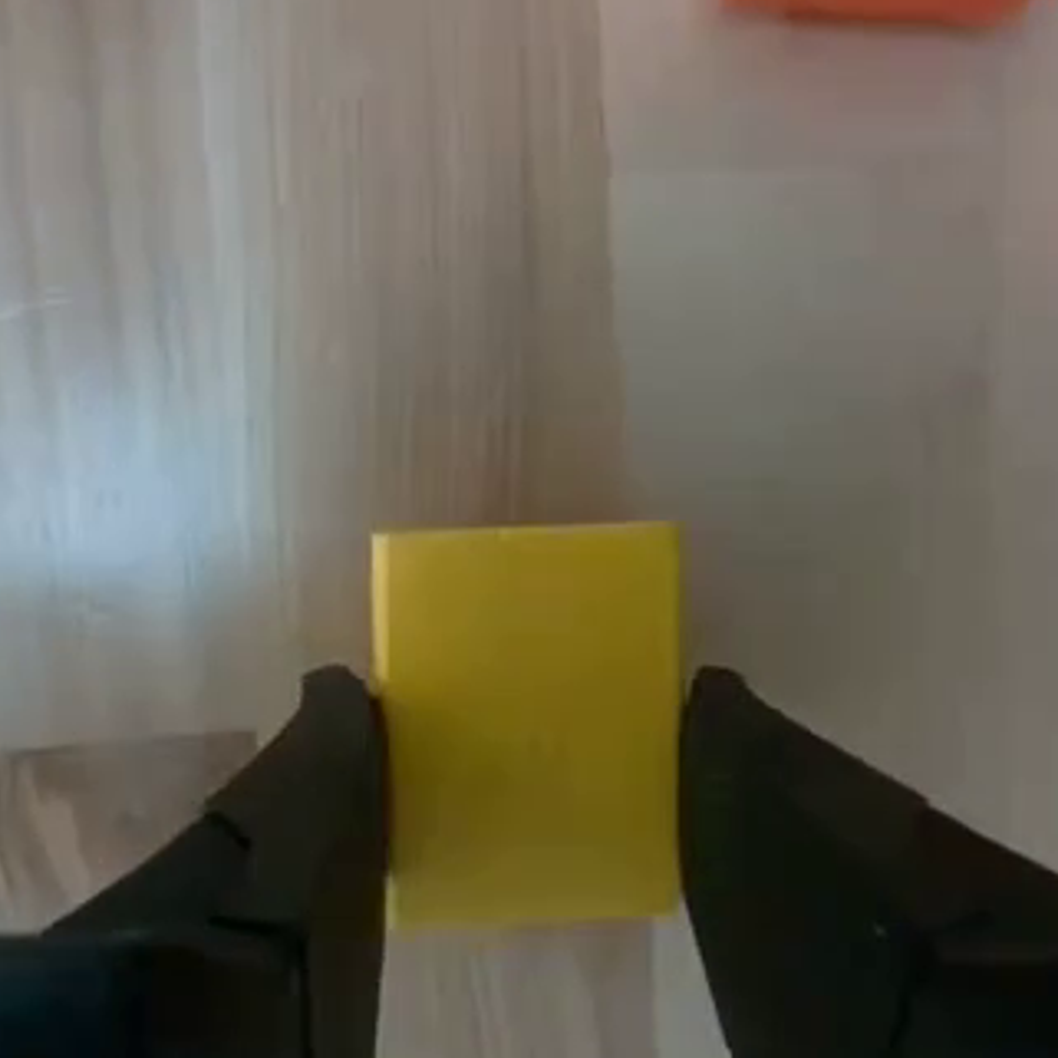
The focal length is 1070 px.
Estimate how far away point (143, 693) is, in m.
0.119
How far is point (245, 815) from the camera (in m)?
0.073
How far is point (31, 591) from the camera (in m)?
0.117
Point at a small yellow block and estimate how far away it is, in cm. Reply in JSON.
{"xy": [522, 723], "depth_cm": 10.0}
